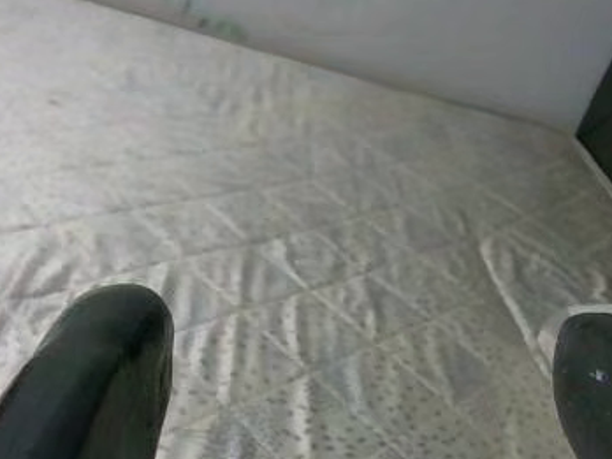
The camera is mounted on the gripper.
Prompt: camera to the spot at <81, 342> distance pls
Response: Roughly 0.080 meters.

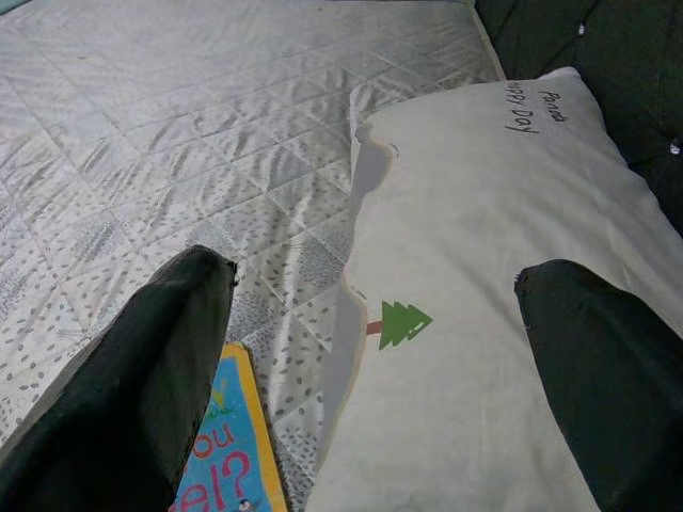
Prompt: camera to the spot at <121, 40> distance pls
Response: Roughly 1.029 meters.

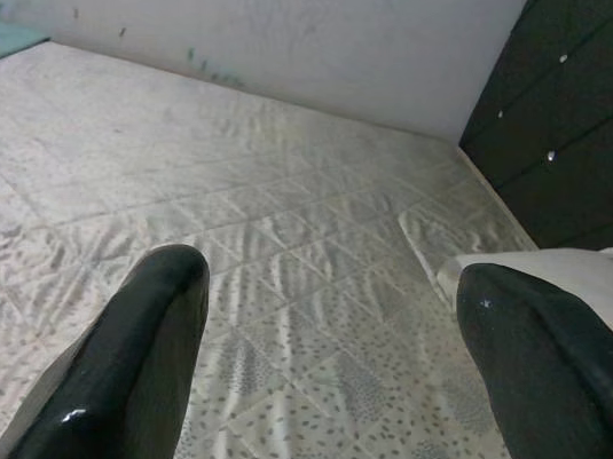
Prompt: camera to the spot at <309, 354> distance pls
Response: Roughly 0.593 meters.

